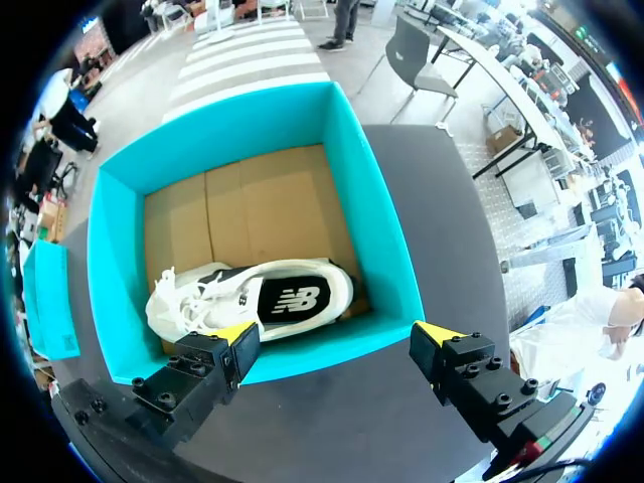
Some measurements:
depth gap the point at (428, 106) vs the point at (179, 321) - 1.296 m
